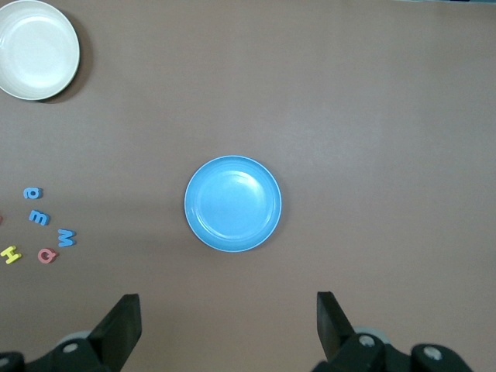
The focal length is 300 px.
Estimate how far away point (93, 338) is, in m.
0.113
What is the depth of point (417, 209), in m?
0.625
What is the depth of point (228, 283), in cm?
64.6
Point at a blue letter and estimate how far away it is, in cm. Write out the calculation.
Position in the image: (36, 216)
Opposite edges: (30, 213), (48, 221)
Span in pixels = √((48 - 30)² + (221 - 213)²) = 20 px
Physical span ≈ 4.2 cm
Depth = focal length · physical span / span in pixels = 300 · 4.2 / 20 = 63.0 cm
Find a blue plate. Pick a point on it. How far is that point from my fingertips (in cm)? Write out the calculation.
Where the fingertips would meet: pixel (229, 296), depth ≈ 16.4 cm
Blue plate: pixel (233, 203), depth ≈ 63.0 cm
Ahead = object depth - fingertip depth = 63.0 - 16.4 = 46.6 cm
Right of the fingertips ≈ -2.3 cm
Down from the fingertips ≈ -2.6 cm
Straight-line distance = √(ahead² + right² + down²) = √(46.6² + (-2.3)² + (-2.6)²) = 46.7 cm
